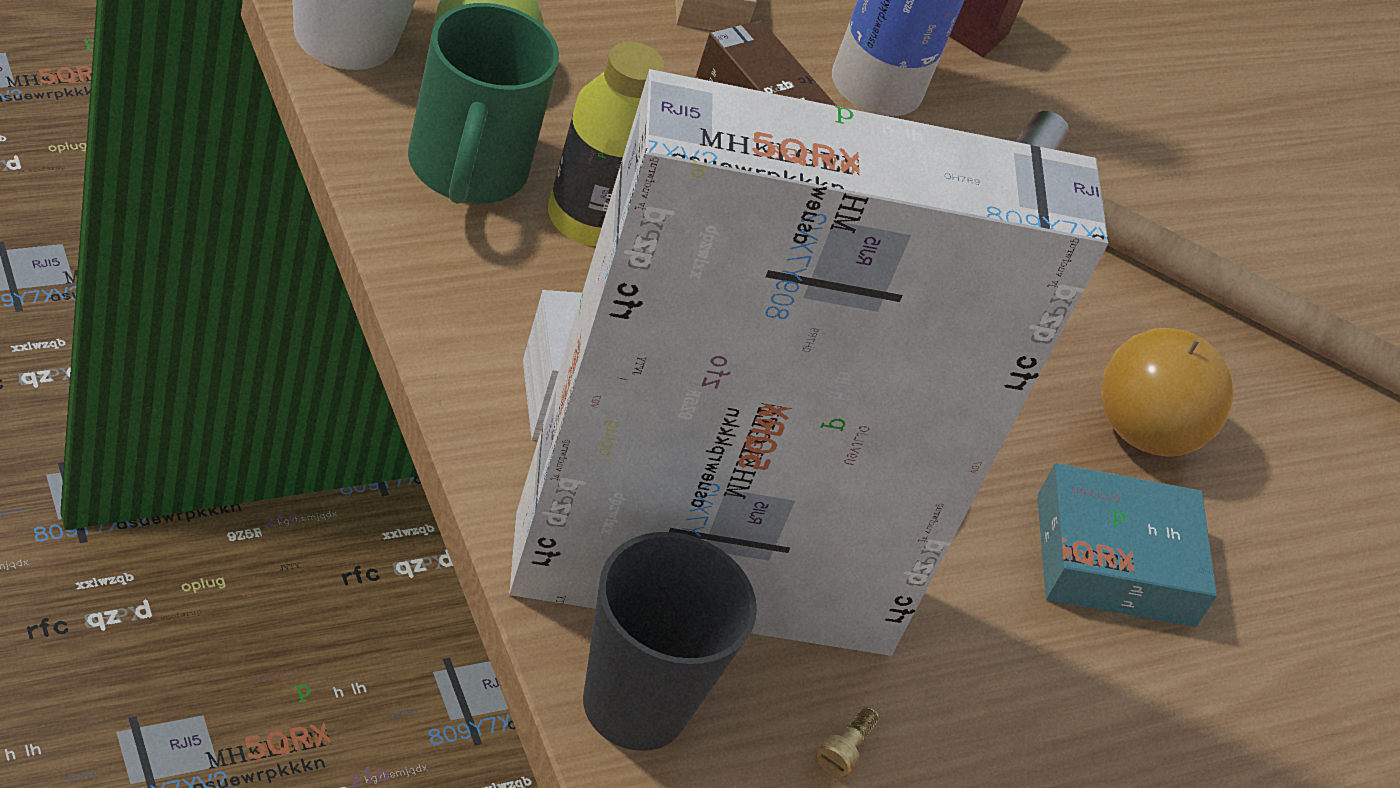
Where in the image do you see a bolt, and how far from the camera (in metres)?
(846, 745), 1.120 metres

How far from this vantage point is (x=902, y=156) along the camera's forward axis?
973 mm

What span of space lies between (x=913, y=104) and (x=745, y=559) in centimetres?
44.0

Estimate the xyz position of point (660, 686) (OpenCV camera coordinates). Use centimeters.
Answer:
(-1.8, 13.1, 106.0)

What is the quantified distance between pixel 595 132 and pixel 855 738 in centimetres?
35.9

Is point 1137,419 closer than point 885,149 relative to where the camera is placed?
No

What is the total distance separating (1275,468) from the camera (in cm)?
134.3

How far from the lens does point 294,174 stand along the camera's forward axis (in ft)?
6.360

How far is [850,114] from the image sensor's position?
0.982 m

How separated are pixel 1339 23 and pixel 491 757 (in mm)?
993

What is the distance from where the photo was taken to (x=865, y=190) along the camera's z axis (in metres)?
0.953

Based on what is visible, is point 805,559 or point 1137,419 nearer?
point 805,559

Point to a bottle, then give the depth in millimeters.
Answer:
(599, 142), 1272 millimeters

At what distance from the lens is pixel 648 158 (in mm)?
939

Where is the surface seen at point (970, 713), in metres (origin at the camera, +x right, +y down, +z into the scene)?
(0.134, 0.159, 1.175)

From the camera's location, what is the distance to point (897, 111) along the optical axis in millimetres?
1464

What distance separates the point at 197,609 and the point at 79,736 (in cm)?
17.1

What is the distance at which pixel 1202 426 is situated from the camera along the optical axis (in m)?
1.286

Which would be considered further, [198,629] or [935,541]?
[198,629]
